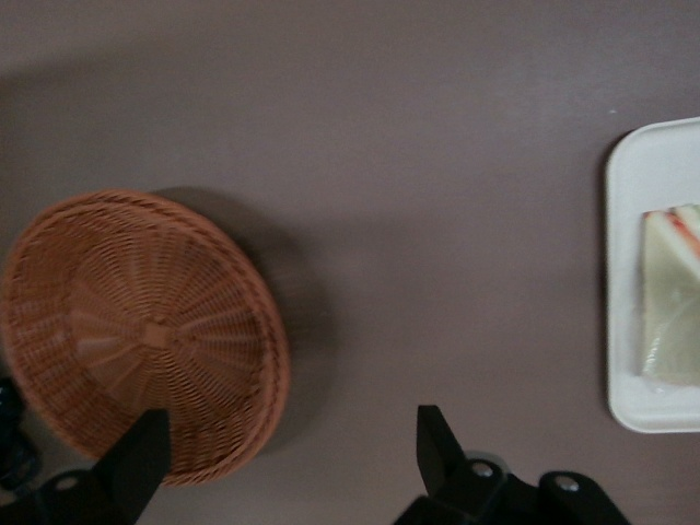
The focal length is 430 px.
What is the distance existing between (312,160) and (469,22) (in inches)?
6.55

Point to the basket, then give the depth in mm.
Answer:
(142, 328), 426 mm

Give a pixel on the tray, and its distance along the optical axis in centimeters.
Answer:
(634, 295), 35.7 centimeters

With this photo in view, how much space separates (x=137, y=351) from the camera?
0.43 m

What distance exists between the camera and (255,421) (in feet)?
1.29

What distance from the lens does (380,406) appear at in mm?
422

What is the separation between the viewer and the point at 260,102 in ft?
1.21

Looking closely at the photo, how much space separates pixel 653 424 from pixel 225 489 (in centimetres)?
44.0

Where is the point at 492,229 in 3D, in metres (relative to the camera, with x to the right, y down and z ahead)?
(0.120, -0.034, 0.365)

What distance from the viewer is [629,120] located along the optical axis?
0.33 metres

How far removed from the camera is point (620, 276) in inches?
13.97

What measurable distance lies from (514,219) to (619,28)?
15.7cm

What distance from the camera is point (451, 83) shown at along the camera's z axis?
0.34 metres

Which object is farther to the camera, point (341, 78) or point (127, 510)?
point (341, 78)

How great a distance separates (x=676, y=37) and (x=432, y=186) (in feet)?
0.67

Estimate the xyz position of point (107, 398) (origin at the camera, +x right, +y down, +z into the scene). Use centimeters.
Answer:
(-26.7, 14.2, 45.8)

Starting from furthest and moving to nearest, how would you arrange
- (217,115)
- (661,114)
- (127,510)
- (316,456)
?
(316,456) > (217,115) > (661,114) > (127,510)

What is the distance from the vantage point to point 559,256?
362 millimetres

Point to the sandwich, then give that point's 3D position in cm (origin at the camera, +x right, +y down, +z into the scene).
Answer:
[669,295], at (26.4, 2.3, 35.2)

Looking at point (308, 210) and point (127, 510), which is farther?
point (308, 210)
